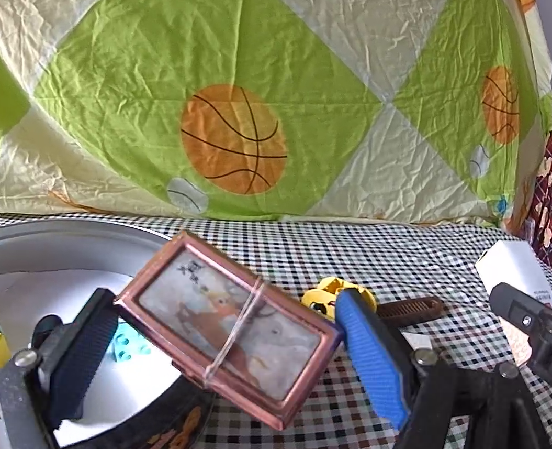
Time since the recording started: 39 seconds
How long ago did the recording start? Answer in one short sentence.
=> The recording started 39 seconds ago.
What distance is the blue brick @ <130, 346> from the camera at? [centimetres]
=> 19.8 cm.
closer to camera: the spot at <5, 254> or the spot at <82, 74>?
=> The spot at <5, 254>.
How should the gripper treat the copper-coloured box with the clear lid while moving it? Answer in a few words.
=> Hold it firmly but gently.
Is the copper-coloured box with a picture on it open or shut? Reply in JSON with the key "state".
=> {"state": "shut"}
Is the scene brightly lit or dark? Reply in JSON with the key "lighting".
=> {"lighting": "bright"}
